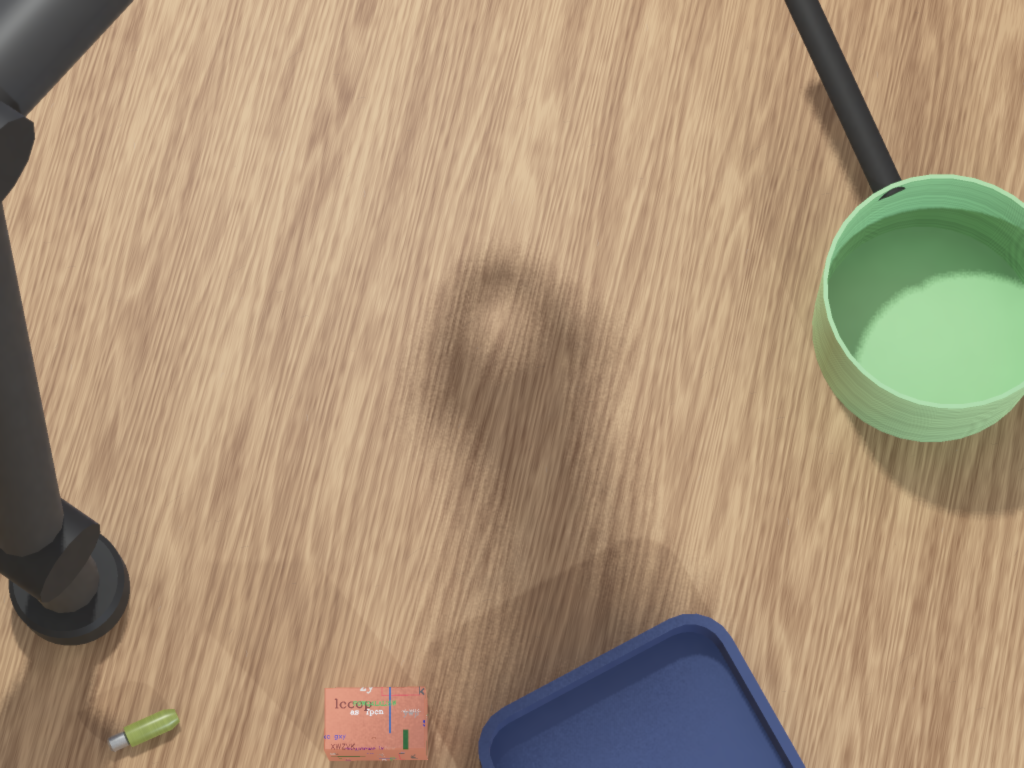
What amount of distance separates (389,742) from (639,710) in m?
0.179

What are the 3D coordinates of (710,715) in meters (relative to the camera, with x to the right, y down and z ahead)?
(0.137, 0.229, 1.783)

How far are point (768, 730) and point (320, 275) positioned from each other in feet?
1.508

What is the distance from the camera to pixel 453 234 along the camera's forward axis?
1888mm

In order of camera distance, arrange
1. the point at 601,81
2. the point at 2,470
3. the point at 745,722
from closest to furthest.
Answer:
the point at 2,470
the point at 745,722
the point at 601,81

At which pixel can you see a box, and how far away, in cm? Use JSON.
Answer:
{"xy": [376, 723], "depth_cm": 173.5}

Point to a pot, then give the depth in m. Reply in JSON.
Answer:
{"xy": [916, 282], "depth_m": 1.872}

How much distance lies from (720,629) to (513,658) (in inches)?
5.75

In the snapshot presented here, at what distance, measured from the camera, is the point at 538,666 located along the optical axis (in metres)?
1.796

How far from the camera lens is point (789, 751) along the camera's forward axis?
1.749m

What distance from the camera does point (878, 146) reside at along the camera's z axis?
1800mm

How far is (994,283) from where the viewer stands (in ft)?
6.139

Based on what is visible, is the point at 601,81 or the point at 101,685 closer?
the point at 101,685

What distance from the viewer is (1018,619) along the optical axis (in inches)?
71.04

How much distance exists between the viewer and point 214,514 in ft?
5.999

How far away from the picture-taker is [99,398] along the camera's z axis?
1.853 meters

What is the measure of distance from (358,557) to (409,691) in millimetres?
122

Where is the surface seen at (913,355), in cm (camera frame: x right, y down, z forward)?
(28.8, -2.0, 185.6)

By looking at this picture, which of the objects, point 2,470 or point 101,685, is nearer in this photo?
point 2,470
